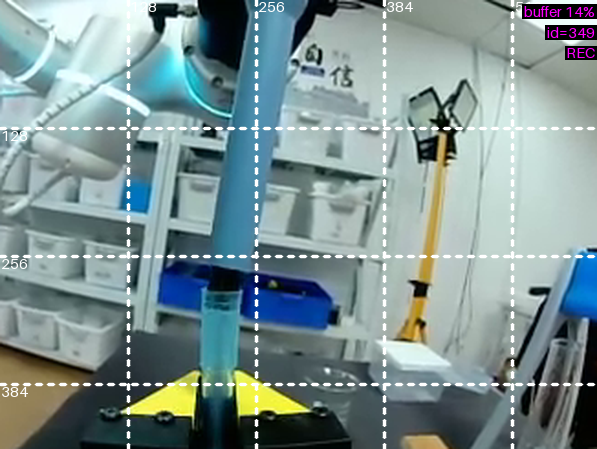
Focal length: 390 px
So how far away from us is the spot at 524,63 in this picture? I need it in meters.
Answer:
2.65 meters.
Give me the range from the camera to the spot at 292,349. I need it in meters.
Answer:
2.24 meters.
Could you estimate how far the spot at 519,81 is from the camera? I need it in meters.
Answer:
2.68 meters.
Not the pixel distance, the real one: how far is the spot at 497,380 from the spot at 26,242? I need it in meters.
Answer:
3.08 meters.
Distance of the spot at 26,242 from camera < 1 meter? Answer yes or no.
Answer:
No.
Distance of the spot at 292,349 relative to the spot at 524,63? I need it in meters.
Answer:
2.89 meters.
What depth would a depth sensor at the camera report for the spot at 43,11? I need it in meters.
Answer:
2.18 meters.
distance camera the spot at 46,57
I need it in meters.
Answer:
0.44 meters.
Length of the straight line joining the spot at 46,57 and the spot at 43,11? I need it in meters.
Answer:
2.73 meters.
